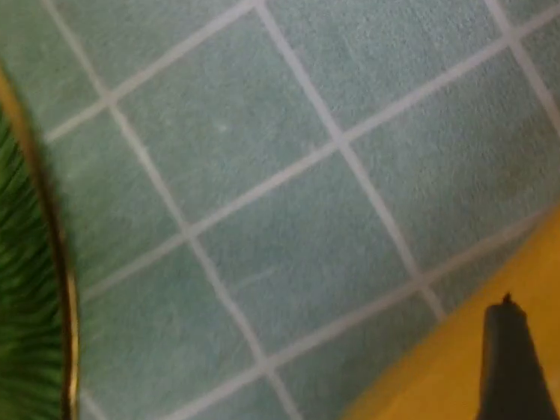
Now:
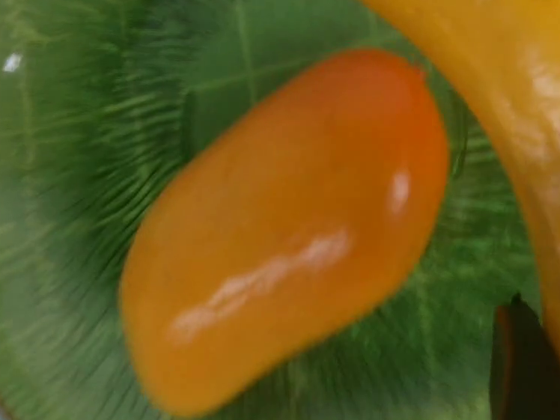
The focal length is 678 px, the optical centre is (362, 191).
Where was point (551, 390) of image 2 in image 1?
on the gripper
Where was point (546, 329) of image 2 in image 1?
on the gripper
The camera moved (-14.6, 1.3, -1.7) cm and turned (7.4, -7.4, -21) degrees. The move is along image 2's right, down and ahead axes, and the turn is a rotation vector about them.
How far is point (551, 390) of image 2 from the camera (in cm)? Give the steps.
In image 1: it moves with the camera, so can't triangulate
Estimated depth ≈ 8.8 cm
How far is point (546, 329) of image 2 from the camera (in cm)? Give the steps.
In image 1: it moves with the camera, so can't triangulate
Estimated depth ≈ 9.5 cm
